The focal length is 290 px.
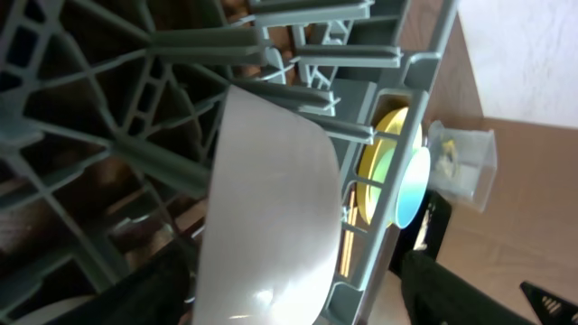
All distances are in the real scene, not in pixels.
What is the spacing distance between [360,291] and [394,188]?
83 mm

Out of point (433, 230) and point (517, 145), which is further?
point (517, 145)

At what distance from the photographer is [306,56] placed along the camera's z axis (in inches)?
8.89

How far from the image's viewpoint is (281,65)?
206 mm

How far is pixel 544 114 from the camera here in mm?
882

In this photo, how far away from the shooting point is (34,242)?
140 millimetres

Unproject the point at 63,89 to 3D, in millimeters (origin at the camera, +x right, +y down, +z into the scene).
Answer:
(-104, -33, 132)

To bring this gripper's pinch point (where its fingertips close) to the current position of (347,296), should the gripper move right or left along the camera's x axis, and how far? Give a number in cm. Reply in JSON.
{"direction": "right", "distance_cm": 4.4}

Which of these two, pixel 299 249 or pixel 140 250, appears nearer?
pixel 299 249

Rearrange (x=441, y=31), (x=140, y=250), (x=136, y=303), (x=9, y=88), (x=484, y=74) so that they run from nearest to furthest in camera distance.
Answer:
(x=136, y=303)
(x=9, y=88)
(x=140, y=250)
(x=441, y=31)
(x=484, y=74)

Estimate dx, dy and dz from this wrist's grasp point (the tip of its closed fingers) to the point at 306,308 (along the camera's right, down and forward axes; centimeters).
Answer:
(0.6, 1.4, 0.1)

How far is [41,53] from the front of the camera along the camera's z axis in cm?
11.7

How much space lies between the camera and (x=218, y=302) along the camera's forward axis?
0.079 metres

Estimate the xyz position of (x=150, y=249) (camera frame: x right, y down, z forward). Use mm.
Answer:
(-90, 55, 186)

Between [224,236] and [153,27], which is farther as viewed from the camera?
[153,27]

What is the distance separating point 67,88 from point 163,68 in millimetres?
44

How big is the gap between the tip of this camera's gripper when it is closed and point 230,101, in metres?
0.057

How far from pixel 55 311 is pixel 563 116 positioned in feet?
3.894

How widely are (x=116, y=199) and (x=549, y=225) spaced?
117.0 cm

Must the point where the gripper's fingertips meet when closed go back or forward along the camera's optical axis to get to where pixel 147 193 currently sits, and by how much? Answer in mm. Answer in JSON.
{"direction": "forward", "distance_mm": 67}

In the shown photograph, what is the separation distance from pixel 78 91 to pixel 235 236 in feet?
0.377

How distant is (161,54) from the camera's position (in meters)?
0.143

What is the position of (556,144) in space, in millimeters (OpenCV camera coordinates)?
(845, -58, 925)

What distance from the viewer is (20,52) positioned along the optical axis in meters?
0.115

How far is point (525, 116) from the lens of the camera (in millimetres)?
946

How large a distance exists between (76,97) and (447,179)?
609 millimetres

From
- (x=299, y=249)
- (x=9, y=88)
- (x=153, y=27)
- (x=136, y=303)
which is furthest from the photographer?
(x=153, y=27)
